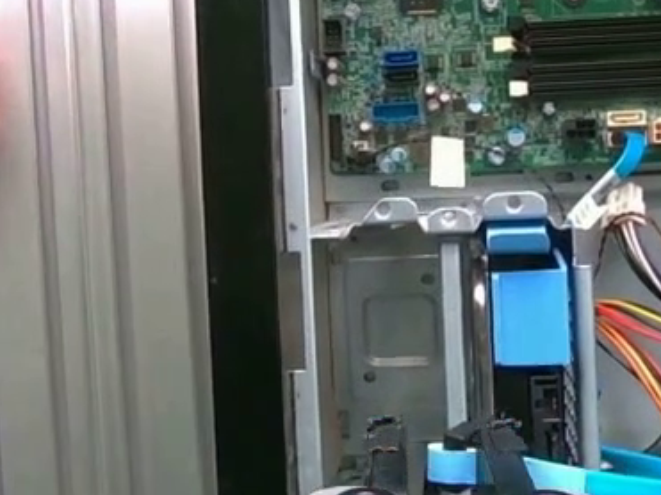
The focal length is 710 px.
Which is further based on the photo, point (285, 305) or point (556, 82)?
point (556, 82)

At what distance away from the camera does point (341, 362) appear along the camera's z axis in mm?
366

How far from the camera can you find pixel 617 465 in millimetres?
226

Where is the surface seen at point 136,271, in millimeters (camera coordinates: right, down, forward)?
(-103, 12, 388)

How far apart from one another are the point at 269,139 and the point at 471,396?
0.094m

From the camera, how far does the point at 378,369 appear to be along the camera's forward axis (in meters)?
0.365

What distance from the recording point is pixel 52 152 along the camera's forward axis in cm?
39.2

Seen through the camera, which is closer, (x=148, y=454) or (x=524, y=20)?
(x=524, y=20)

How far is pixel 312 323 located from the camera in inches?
7.71

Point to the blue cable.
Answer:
[636, 481]

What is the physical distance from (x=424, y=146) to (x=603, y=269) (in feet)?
0.351

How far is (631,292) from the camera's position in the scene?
335 millimetres

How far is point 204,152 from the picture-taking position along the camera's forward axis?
19.0 cm

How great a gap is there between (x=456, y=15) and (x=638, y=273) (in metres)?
0.149

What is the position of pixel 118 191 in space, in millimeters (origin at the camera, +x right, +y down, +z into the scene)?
(-113, -31, 387)

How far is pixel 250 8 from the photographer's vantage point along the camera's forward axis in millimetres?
185

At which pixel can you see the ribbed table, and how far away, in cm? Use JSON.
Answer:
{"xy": [59, 207], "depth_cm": 39.4}

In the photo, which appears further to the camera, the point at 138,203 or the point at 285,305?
the point at 138,203

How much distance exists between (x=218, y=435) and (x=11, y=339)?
0.252m

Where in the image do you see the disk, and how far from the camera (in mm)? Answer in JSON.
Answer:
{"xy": [530, 296], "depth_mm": 195}
